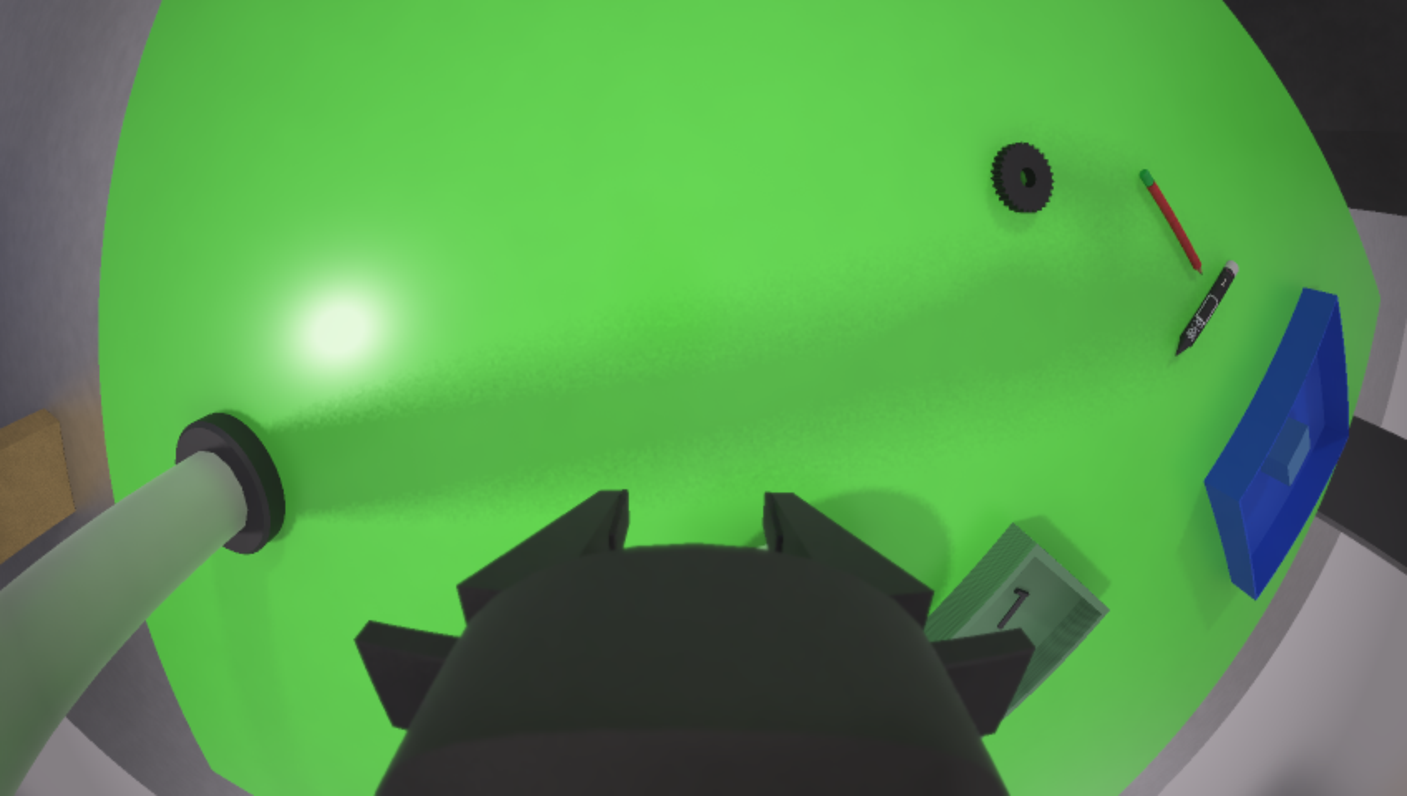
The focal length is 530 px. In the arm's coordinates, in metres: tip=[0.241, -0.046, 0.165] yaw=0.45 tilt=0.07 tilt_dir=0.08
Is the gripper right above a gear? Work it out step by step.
Gear: pixel (1012, 183)
Spot straight below the gripper: (680, 380)
Gap right in the picture ≈ 0.163 m
Gap up in the picture ≈ 0.106 m
Picture right, in the arm's axes = (cos(yaw), sin(yaw)) = (cos(0.45), sin(0.45)) = (0.900, 0.435)
Picture up, in the arm's axes = (-sin(yaw), cos(yaw)) = (-0.435, 0.900)
Move = gap right × picture right + gap up × picture up = 0.163 × (0.900, 0.435) + 0.106 × (-0.435, 0.900) = (0.101, 0.166) m
Target = tip + move = (0.241, -0.046) + (0.101, 0.166) = (0.342, 0.120) m
Distance to move = √(0.101² + 0.166²) = 0.194 m
Lined up (within 0.02 m)? 0.194 ≥ 0.02, so no
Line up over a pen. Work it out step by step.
Pen: pixel (1170, 218)
Spot straight below the gripper: (680, 380)
Gap right in the picture ≈ 0.305 m
Gap up in the picture ≈ 0.112 m
Picture right, in the arm's axes = (cos(yaw), sin(yaw)) = (cos(0.45), sin(0.45)) = (0.900, 0.435)
Picture up, in the arm's axes = (-sin(yaw), cos(yaw)) = (-0.435, 0.900)
Move = gap right × picture right + gap up × picture up = 0.305 × (0.900, 0.435) + 0.112 × (-0.435, 0.900) = (0.226, 0.233) m
Target = tip + move = (0.241, -0.046) + (0.226, 0.233) = (0.467, 0.187) m
Distance to move = √(0.226² + 0.233²) = 0.325 m
Lined up to begin with (within 0.02 m)? 0.325 ≥ 0.02, so no
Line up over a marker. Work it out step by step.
Marker: pixel (1207, 307)
Spot straight below the gripper: (680, 380)
Gap right in the picture ≈ 0.361 m
Gap up in the picture ≈ 0.059 m
Picture right, in the arm's axes = (cos(yaw), sin(yaw)) = (cos(0.45), sin(0.45)) = (0.900, 0.435)
Picture up, in the arm's axes = (-sin(yaw), cos(yaw)) = (-0.435, 0.900)
Move = gap right × picture right + gap up × picture up = 0.361 × (0.900, 0.435) + 0.059 × (-0.435, 0.900) = (0.299, 0.210) m
Target = tip + move = (0.241, -0.046) + (0.299, 0.210) = (0.540, 0.164) m
Distance to move = √(0.299² + 0.210²) = 0.365 m
Lined up to begin with (within 0.02 m)? 0.365 ≥ 0.02, so no
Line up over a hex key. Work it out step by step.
Hex key: pixel (1014, 607)
Spot straight below the gripper: (680, 380)
Gap right in the picture ≈ 0.228 m
Gap up in the picture ≈ -0.157 m
Picture right, in the arm's axes = (cos(yaw), sin(yaw)) = (cos(0.45), sin(0.45)) = (0.900, 0.435)
Picture up, in the arm's axes = (-sin(yaw), cos(yaw)) = (-0.435, 0.900)
Move = gap right × picture right + gap up × picture up = 0.228 × (0.900, 0.435) + (-0.157) × (-0.435, 0.900) = (0.273, -0.042) m
Target = tip + move = (0.241, -0.046) + (0.273, -0.042) = (0.514, -0.088) m
Distance to move = √(0.273² + (-0.042)²) = 0.276 m
Lined up to begin with (within 0.02 m)? 0.276 ≥ 0.02, so no
